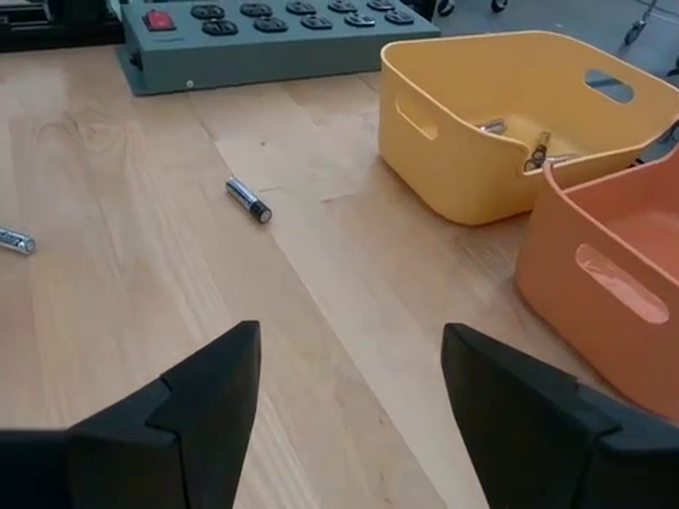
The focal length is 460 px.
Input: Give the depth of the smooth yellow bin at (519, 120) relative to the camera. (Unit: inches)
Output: 17.2 in.
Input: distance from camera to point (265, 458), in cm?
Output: 19.2 cm.
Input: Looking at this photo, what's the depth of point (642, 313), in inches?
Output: 8.3 in.
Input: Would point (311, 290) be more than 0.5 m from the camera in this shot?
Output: Nope.
